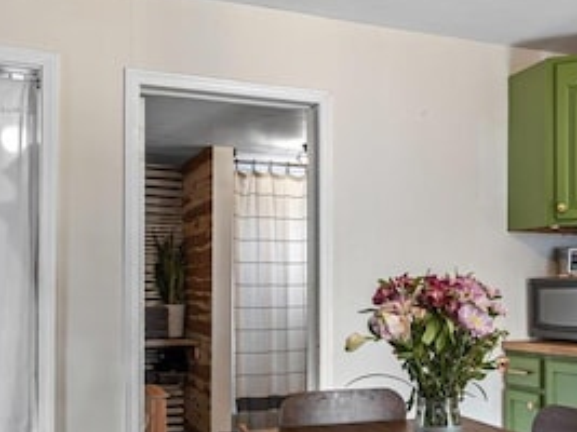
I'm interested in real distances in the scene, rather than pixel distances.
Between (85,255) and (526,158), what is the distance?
209 centimetres

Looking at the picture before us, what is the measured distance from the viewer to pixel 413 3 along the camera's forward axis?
3182 millimetres

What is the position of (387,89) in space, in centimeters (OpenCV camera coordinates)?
(47, -58, 347)

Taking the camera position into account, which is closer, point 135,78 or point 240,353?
point 135,78

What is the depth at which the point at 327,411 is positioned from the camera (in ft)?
7.22

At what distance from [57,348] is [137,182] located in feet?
2.40

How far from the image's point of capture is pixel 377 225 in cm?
338

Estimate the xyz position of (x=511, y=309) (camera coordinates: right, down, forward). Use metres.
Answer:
(1.12, 0.47, 3.57)

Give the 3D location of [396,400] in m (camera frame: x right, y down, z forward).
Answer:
(0.35, 0.60, 2.28)

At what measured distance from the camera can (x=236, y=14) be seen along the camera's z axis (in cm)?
325

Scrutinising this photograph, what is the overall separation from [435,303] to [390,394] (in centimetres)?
73

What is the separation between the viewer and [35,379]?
2872mm

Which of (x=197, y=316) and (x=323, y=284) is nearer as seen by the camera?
(x=323, y=284)

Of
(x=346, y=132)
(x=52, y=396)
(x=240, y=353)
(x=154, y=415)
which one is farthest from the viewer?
(x=240, y=353)

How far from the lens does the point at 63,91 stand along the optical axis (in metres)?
2.99

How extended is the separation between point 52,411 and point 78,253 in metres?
0.62

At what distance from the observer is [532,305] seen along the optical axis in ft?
11.7

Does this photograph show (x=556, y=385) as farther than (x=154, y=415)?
No

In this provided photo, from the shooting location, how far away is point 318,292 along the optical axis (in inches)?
129

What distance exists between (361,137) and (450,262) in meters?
0.74

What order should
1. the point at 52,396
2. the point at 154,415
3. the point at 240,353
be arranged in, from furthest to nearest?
the point at 240,353 → the point at 154,415 → the point at 52,396

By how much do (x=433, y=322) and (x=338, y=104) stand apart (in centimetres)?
187

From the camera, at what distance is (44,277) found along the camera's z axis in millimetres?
2862
